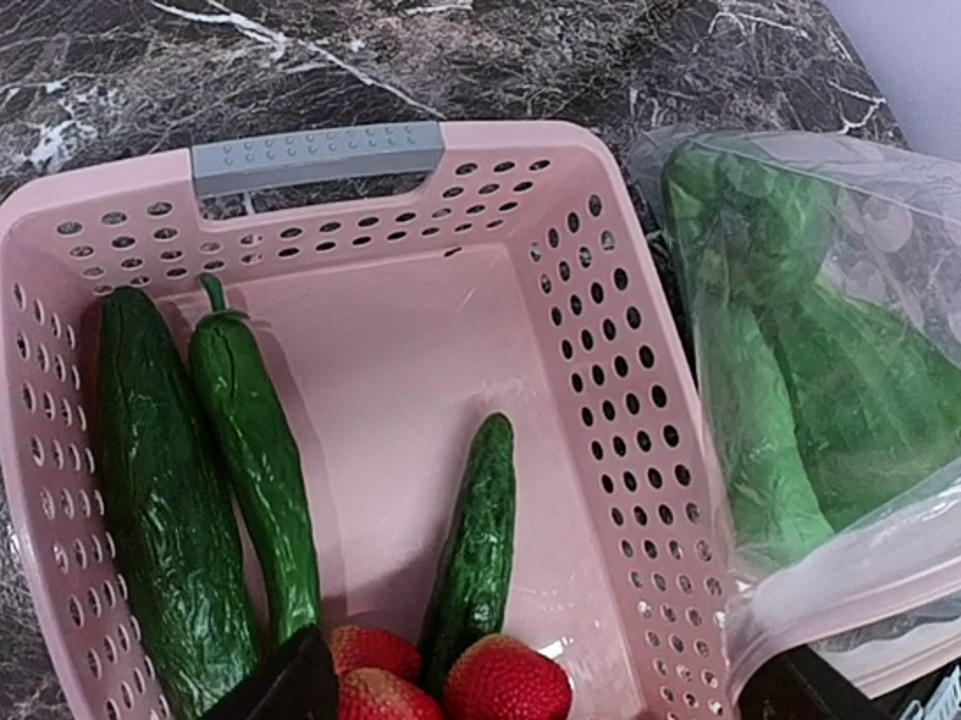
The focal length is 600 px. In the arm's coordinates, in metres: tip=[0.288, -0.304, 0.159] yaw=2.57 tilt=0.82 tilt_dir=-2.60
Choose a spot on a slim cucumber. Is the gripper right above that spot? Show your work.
Slim cucumber: at (475, 573)
Going straight down, the gripper lands at: (377, 580)
Gap right in the picture ≈ 0.031 m
Gap up in the picture ≈ 0.006 m
Picture right, in the arm's axes = (cos(yaw), sin(yaw)) = (cos(2.57), sin(2.57)) = (-0.841, 0.541)
Picture up, in the arm's axes = (-sin(yaw), cos(yaw)) = (-0.541, -0.841)
Move = gap right × picture right + gap up × picture up = 0.031 × (-0.841, 0.541) + 0.006 × (-0.541, -0.841) = (-0.029, 0.012) m
Goal = tip + move = (0.288, -0.304) + (-0.029, 0.012) = (0.259, -0.292) m
Length of the move = √((-0.029)² + 0.012²) = 0.031 m
Lined up (within 0.02 m)? 0.031 ≥ 0.02, so no
